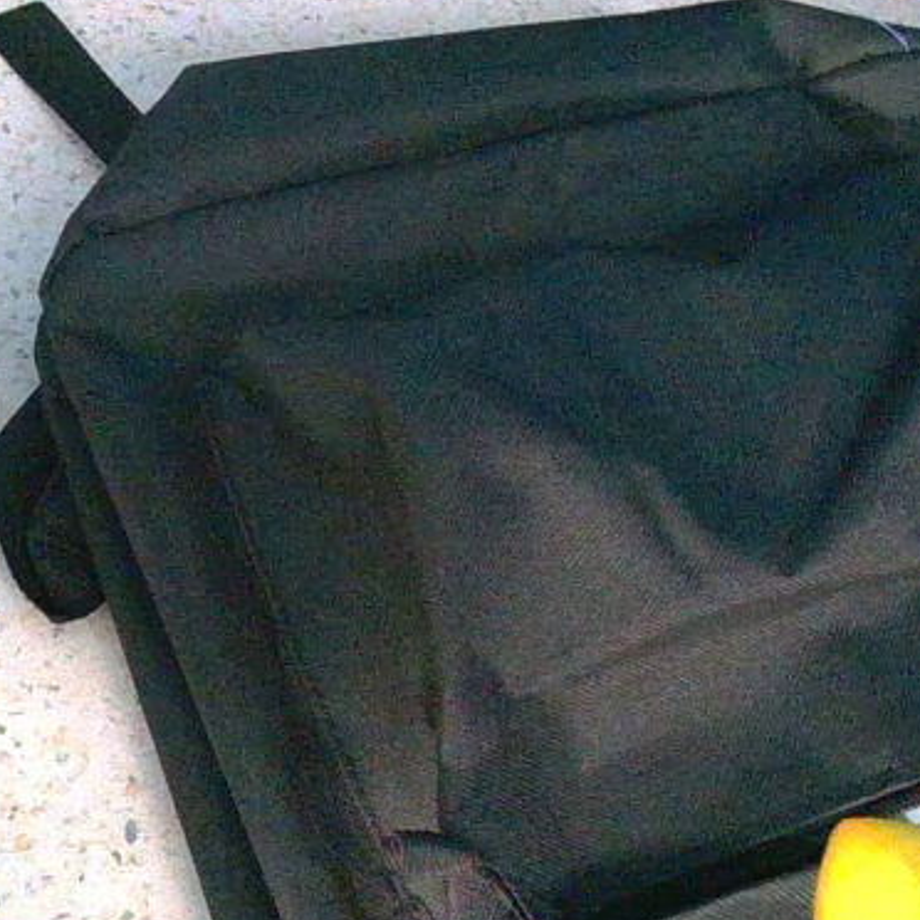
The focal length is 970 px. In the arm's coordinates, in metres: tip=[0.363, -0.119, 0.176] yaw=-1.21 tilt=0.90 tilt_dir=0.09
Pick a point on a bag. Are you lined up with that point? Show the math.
Bag: pixel (562, 436)
Going straight down, the gripper lands at: (125, 888)
Gap right in the picture ≈ 0.074 m
Gap up in the picture ≈ 0.091 m
Picture right, in the arm's axes = (cos(yaw), sin(yaw)) = (cos(-1.21), sin(-1.21)) = (0.353, -0.936)
Picture up, in the arm's axes = (-sin(yaw), cos(yaw)) = (0.936, 0.353)
Move = gap right × picture right + gap up × picture up = 0.074 × (0.353, -0.936) + 0.091 × (0.936, 0.353) = (0.111, -0.037) m
New position = tip + move = (0.363, -0.119) + (0.111, -0.037) = (0.474, -0.156) m
Length of the move = √(0.111² + (-0.037)²) = 0.117 m
Lined up (within 0.02 m)? 0.117 ≥ 0.02, so no
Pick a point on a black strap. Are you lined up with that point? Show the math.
Black strap: pixel (30, 35)
Going straight down, the gripper lands at: (125, 888)
Gap right in the picture ≈ -0.054 m
Gap up in the picture ≈ 0.259 m
Picture right, in the arm's axes = (cos(yaw), sin(yaw)) = (cos(-1.21), sin(-1.21)) = (0.353, -0.936)
Picture up, in the arm's axes = (-sin(yaw), cos(yaw)) = (0.936, 0.353)
Move = gap right × picture right + gap up × picture up = -0.054 × (0.353, -0.936) + 0.259 × (0.936, 0.353) = (0.223, 0.142) m
New position = tip + move = (0.363, -0.119) + (0.223, 0.142) = (0.586, 0.023) m
Length of the move = √(0.223² + 0.142²) = 0.264 m
Lined up (within 0.02 m)? 0.264 ≥ 0.02, so no
